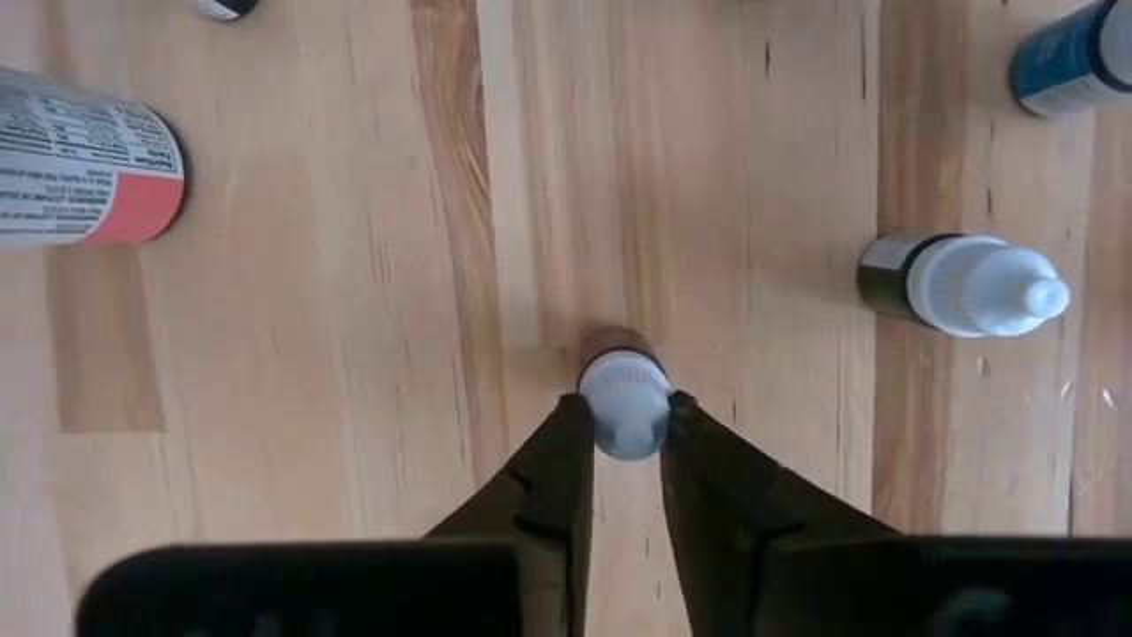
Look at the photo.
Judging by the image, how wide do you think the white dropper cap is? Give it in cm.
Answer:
1.6 cm
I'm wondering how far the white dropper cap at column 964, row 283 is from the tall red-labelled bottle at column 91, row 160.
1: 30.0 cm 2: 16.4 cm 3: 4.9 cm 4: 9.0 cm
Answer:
2: 16.4 cm
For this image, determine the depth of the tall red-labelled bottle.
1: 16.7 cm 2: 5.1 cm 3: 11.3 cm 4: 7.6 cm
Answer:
3: 11.3 cm
